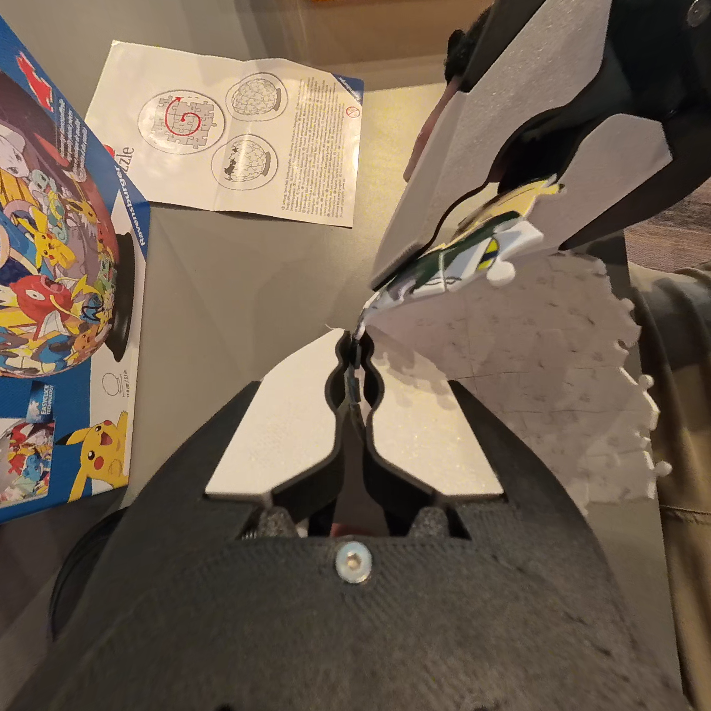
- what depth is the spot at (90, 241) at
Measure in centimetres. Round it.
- About 16 centimetres.
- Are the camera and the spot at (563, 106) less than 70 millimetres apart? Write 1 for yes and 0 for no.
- 0
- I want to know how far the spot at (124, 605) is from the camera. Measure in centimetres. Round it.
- About 5 centimetres.
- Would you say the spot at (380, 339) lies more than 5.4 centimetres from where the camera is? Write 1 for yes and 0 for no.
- 1
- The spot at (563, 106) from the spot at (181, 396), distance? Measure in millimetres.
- About 224 millimetres.
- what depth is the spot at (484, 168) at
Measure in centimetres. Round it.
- About 10 centimetres.
